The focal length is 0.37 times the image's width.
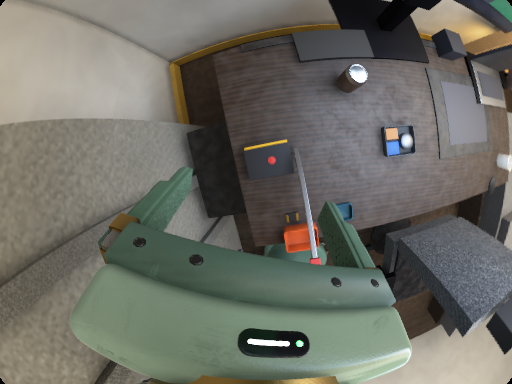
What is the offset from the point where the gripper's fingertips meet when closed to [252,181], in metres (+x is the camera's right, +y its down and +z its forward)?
(-0.014, -0.037, 0.463)

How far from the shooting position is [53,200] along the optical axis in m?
0.237

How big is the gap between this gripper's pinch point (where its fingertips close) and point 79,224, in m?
0.439

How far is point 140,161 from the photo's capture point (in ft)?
1.819

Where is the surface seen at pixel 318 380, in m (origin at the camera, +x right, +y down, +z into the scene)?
(0.014, 0.043, 0.026)

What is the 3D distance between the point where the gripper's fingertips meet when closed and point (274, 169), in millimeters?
422

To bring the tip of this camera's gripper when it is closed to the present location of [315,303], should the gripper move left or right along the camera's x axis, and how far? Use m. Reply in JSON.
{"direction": "right", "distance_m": 0.017}

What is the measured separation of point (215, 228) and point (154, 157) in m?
0.523

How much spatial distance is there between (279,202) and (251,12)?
1136 millimetres

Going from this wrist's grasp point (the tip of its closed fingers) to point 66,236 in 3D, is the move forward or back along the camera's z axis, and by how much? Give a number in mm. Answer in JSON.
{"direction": "forward", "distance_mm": 105}

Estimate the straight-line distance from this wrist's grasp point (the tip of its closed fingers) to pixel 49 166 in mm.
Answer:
453

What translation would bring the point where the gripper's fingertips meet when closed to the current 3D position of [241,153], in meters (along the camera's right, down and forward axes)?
(-0.048, -0.125, 0.443)

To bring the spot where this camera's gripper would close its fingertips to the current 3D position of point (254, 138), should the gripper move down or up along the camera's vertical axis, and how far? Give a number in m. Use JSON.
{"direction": "up", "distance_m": 0.169}

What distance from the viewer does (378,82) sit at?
466mm

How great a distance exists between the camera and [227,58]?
514 mm

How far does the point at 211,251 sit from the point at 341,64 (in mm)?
659

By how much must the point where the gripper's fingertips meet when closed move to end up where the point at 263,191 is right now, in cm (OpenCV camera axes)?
(2.2, -0.5, 46.7)

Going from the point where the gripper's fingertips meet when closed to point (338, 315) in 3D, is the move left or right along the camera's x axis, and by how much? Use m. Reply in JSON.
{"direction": "right", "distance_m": 0.024}

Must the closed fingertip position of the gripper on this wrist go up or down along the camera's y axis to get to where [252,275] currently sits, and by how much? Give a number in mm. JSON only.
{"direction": "down", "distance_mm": 24}

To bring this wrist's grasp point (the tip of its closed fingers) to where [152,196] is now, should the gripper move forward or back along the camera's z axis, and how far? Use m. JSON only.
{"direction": "back", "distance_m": 0.055}
